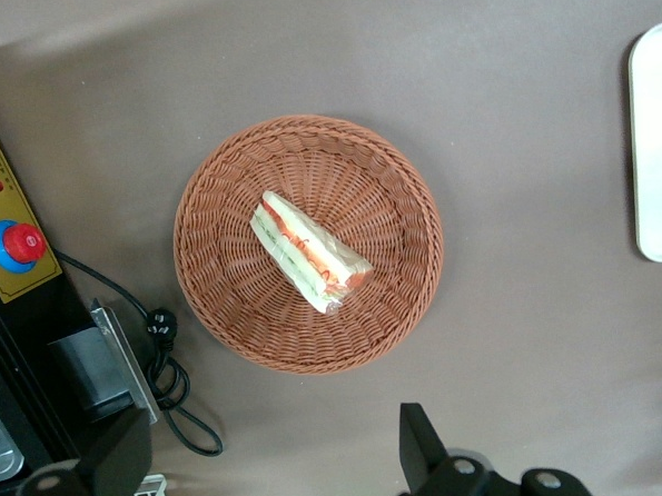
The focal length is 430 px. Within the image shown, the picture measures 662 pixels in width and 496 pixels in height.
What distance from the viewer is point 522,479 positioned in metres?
0.11

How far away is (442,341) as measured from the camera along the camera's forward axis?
1.814ft

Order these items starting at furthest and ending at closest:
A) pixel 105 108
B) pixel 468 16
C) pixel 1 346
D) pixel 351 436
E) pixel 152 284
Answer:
pixel 351 436
pixel 152 284
pixel 105 108
pixel 468 16
pixel 1 346

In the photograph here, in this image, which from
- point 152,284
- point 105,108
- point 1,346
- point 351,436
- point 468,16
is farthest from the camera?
point 351,436

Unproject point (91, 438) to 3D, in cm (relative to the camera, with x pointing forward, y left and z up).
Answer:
(50.2, 27.9, -22.3)

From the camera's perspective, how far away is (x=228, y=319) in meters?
0.51

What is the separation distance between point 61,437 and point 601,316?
0.64m

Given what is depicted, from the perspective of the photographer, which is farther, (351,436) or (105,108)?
(351,436)

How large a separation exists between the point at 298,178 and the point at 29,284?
312 millimetres

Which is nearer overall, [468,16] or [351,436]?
[468,16]

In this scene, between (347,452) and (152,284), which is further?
(347,452)

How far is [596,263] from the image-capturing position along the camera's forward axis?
52.2 cm

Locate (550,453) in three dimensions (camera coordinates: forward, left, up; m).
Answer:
(0.594, -0.307, -0.287)

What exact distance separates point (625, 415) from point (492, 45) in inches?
20.25

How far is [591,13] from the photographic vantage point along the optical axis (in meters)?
0.45

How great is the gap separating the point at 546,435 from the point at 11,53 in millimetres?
806

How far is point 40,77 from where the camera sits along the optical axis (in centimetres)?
47.8

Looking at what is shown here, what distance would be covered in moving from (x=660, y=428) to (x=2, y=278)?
821 mm

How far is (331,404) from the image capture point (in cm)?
58.0

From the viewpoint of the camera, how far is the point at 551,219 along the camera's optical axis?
510 mm

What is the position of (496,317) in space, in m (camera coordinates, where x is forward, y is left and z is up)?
(0.543, -0.210, -0.088)

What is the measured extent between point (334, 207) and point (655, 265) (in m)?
0.40

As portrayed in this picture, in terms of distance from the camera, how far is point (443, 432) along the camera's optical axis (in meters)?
0.59
